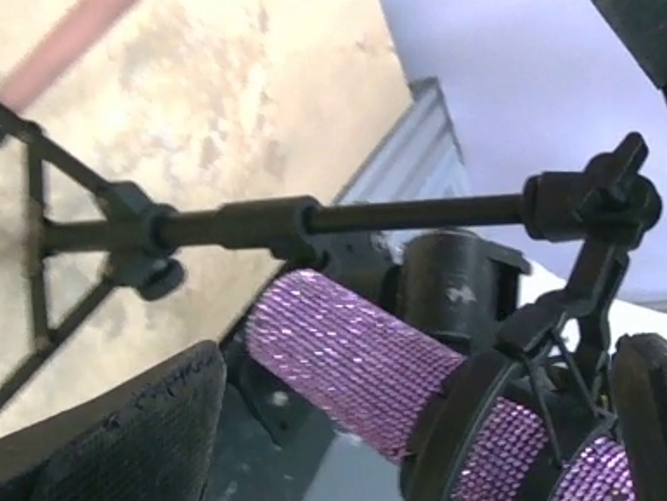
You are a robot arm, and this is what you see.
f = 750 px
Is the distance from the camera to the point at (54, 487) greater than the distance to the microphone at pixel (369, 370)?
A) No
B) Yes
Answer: A)
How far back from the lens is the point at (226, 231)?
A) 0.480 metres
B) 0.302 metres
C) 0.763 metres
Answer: B)
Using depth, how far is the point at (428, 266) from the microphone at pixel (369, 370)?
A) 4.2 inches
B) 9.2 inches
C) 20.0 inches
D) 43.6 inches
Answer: B)
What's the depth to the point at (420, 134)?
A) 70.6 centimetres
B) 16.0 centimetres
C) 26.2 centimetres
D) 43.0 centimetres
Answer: A)
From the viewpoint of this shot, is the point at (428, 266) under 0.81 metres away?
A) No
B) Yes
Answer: B)
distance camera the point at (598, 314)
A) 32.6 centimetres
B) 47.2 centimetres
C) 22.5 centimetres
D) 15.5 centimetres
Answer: C)
